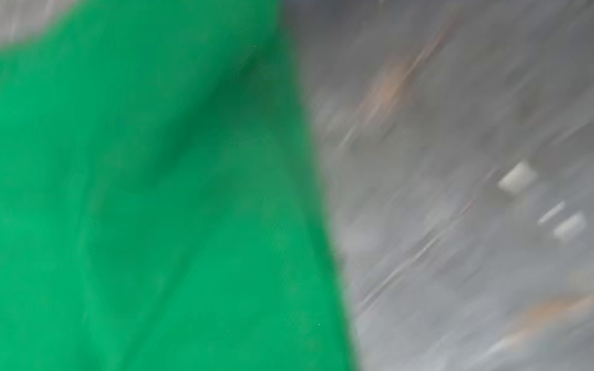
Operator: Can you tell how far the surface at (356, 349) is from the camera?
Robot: Approximately 0.194m.
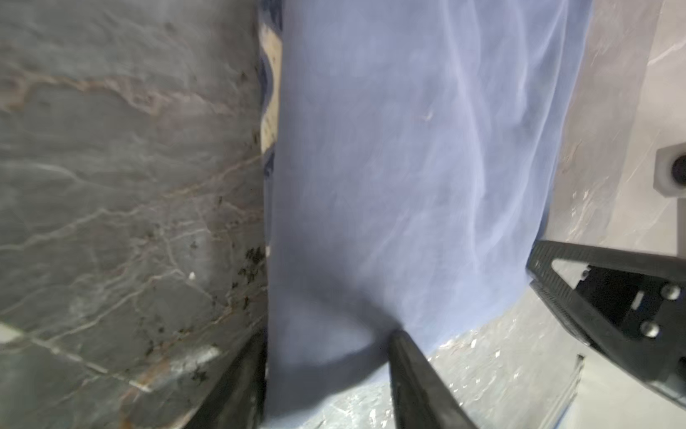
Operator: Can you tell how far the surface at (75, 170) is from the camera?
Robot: Approximately 0.058m.
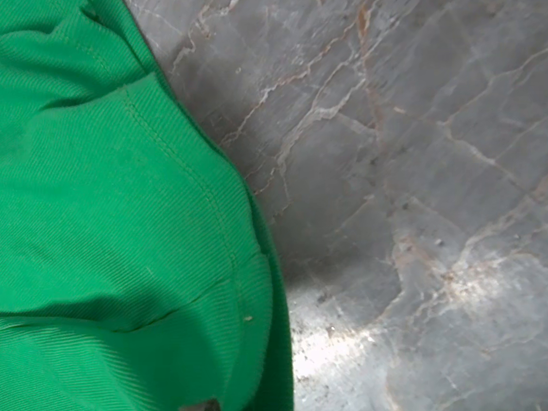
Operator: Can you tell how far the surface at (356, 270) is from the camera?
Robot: Approximately 0.140m.
